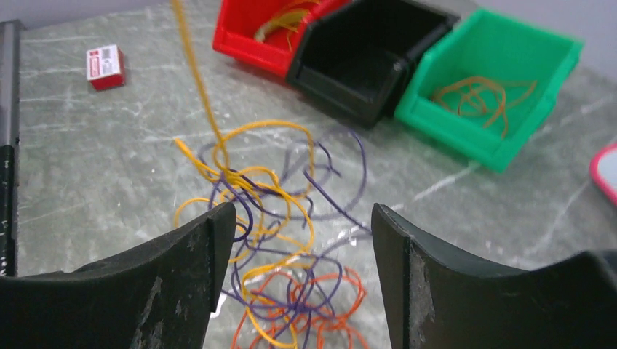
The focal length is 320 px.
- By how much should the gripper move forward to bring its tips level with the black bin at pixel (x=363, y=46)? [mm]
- about 342 millimeters
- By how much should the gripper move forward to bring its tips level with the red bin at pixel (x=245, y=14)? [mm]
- about 351 millimeters
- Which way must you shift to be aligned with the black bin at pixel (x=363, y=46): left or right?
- right
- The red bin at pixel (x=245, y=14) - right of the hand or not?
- no
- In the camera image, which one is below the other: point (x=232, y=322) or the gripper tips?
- point (x=232, y=322)
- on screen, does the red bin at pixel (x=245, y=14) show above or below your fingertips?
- above
